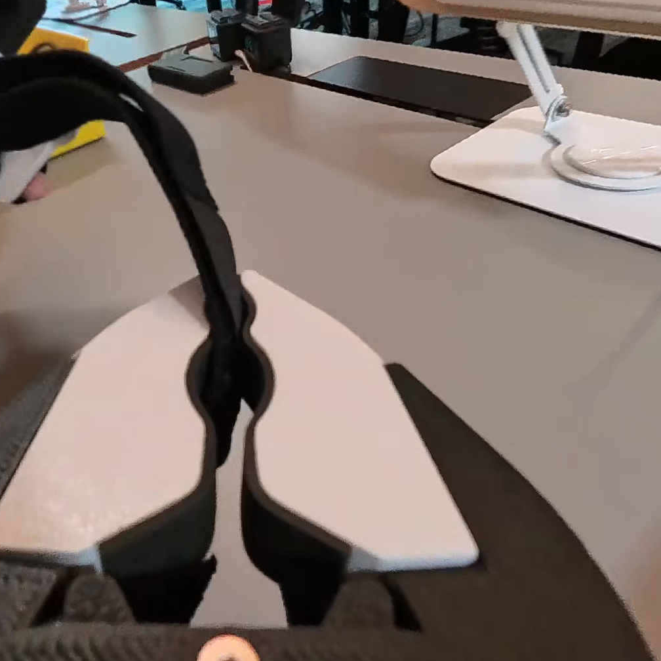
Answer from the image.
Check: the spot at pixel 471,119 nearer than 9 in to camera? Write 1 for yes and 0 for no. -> 0
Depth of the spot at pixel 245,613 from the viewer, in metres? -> The camera is 0.204 m from the spot at pixel 245,613.
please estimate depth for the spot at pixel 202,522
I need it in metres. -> Close to 0.074 m.
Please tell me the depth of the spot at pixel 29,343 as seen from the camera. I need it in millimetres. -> Depth: 314 mm.
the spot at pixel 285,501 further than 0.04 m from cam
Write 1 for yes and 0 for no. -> 1
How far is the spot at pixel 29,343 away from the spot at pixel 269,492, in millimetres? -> Around 305 mm.
